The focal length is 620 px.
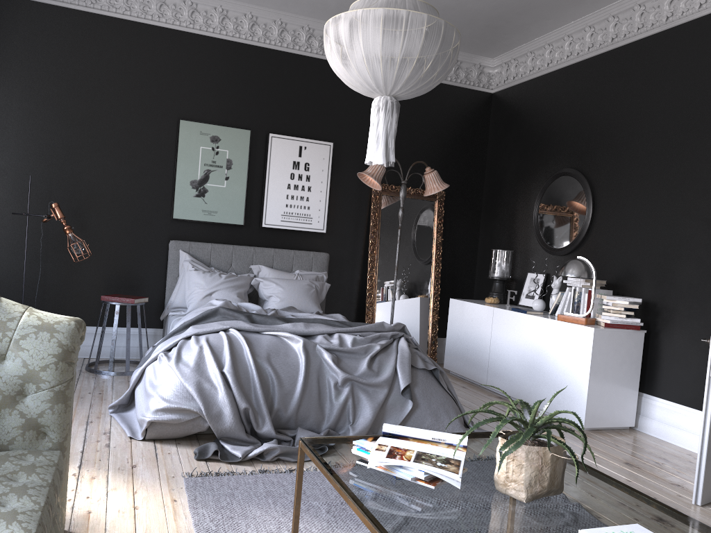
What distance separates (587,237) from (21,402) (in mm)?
5257

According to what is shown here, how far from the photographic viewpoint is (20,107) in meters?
6.06

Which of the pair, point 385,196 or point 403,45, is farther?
point 385,196

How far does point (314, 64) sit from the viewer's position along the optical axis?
7077 millimetres

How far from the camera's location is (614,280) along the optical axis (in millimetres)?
5788

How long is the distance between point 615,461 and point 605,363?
967mm

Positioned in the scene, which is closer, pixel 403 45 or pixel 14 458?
pixel 14 458

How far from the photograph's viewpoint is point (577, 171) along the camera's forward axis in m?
6.31

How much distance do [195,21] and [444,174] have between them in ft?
11.1

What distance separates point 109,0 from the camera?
6220 millimetres

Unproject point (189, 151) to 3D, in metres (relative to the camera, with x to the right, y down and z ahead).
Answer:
(-1.78, -1.37, 6.61)

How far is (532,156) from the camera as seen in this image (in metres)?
7.08

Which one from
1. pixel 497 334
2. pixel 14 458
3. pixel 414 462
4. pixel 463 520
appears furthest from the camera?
pixel 497 334

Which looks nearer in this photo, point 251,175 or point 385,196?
point 251,175

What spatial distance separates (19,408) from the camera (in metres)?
2.54

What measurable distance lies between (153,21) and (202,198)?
1878 millimetres

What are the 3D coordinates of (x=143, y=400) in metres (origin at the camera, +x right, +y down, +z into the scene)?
(-1.47, 0.84, 4.25)

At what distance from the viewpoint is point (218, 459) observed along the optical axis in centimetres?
379

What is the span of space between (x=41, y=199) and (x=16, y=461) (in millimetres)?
4539

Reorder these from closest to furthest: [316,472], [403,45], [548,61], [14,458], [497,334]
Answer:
[14,458] → [403,45] → [316,472] → [497,334] → [548,61]

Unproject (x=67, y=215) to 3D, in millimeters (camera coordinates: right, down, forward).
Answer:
(-2943, -646, 6280)

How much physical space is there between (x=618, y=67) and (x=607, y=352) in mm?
2790

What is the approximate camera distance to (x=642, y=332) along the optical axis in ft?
17.3
